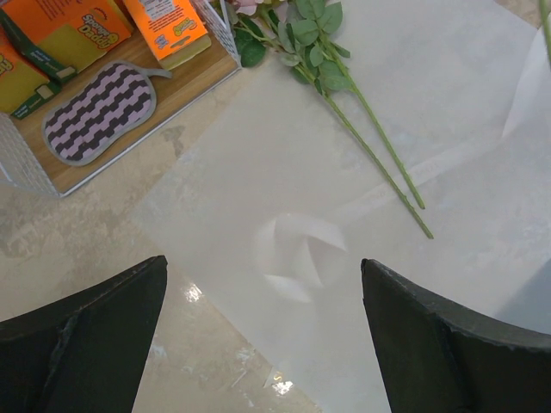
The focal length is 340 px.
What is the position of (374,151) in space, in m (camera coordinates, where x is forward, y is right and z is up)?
(0.443, 0.124, 0.077)

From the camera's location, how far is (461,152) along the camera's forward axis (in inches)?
17.31

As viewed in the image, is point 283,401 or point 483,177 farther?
point 483,177

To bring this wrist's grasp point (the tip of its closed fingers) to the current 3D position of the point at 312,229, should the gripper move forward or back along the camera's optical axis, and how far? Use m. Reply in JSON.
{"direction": "forward", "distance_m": 0.282}

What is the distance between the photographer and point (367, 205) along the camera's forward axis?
0.434 meters

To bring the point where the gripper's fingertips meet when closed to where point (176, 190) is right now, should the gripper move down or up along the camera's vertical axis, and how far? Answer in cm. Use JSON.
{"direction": "up", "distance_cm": 4.9}

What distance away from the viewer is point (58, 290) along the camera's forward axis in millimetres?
430

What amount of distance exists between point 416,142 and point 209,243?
302 millimetres

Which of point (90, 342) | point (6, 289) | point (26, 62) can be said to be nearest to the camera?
point (90, 342)

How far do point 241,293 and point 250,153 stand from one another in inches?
7.18

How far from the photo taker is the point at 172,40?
404 mm

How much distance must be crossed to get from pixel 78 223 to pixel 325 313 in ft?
1.122

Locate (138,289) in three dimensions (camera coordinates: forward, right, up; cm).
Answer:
(11.8, -5.0, -2.8)

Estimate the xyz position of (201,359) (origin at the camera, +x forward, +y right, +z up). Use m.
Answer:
(0.415, -0.099, -0.187)

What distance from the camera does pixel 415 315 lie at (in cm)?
9.0

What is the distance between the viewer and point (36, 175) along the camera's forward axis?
0.427m

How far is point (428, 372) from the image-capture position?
0.083 m

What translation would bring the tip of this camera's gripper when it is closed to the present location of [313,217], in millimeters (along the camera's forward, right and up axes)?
(285, 50, 14)

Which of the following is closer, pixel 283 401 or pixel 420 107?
pixel 283 401

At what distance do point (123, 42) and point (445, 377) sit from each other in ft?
1.739

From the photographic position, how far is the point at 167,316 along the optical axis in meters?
0.423

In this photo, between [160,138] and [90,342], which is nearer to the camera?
[90,342]

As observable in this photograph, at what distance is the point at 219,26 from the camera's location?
0.406m

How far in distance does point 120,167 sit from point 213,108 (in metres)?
0.148

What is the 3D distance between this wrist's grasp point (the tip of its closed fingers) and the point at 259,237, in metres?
0.284

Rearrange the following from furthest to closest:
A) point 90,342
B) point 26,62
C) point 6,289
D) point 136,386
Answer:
point 6,289 → point 26,62 → point 136,386 → point 90,342

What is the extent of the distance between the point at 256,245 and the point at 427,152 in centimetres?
25.5
